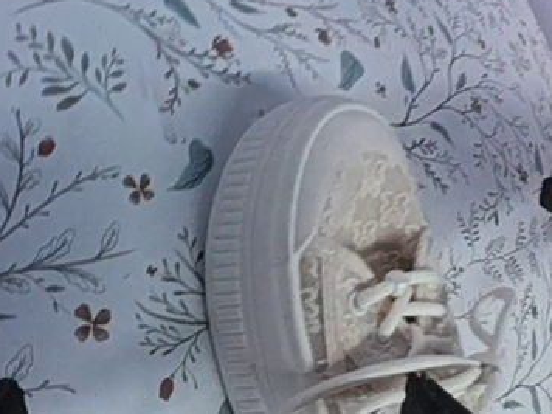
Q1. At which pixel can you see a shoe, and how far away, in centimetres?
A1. (320, 290), 17.5 centimetres

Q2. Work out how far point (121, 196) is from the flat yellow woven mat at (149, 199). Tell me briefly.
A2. No flat yellow woven mat in view, so I can't say.

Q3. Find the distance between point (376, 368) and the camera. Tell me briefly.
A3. Its depth is about 17.0 centimetres.

